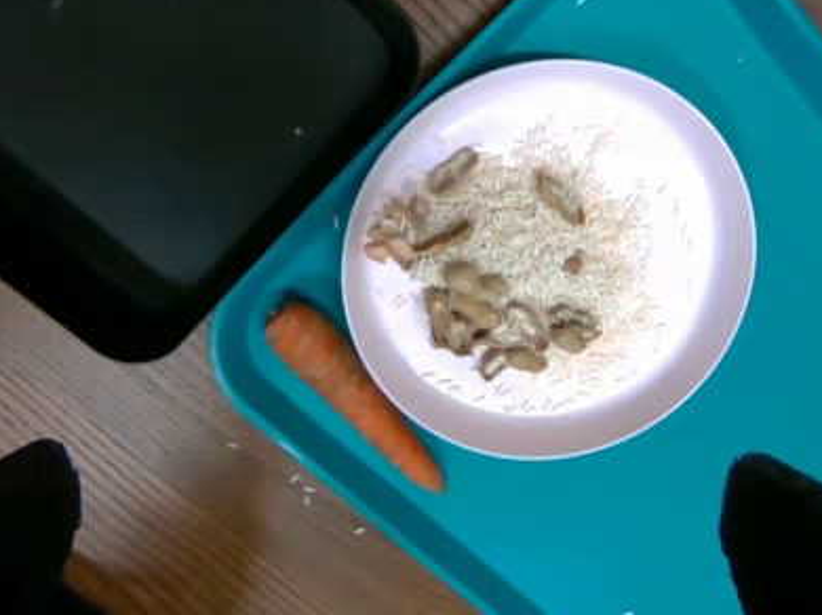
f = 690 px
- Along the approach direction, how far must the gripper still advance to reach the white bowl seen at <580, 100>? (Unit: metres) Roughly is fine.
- 0.23 m
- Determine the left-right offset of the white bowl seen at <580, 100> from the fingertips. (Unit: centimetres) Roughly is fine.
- 8 cm to the right
